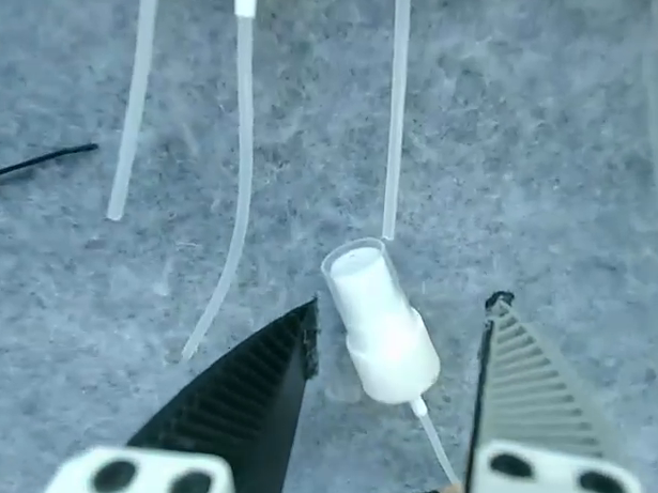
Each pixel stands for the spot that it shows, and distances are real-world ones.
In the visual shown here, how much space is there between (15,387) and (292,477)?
102 mm

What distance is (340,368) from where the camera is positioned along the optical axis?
6.07 inches

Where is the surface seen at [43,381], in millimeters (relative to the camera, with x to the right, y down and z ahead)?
(-96, 45, 163)

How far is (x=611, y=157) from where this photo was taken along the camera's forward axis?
0.119 meters

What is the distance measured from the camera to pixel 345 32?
0.357 ft

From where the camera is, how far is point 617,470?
0.072 meters

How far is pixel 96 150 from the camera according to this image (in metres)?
0.125

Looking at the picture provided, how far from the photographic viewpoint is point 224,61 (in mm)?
113

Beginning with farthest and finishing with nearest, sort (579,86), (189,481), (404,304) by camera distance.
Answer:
(404,304) → (579,86) → (189,481)

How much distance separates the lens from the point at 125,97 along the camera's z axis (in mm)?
118

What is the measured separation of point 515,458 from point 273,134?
0.087 metres

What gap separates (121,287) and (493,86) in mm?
115

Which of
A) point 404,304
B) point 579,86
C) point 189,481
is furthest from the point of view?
point 404,304

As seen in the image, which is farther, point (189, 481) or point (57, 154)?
point (57, 154)

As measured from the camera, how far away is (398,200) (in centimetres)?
12.7

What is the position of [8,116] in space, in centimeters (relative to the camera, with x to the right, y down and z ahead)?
(-8.1, -3.3, 12.2)

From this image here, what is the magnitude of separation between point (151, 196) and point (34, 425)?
106 millimetres

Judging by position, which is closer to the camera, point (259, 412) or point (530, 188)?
point (259, 412)

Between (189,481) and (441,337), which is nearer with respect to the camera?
(189,481)

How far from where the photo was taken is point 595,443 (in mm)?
78

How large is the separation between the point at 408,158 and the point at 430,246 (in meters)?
0.026

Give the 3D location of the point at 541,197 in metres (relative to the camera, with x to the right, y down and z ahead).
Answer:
(0.055, -0.013, 0.125)

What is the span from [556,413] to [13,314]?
6.02 inches
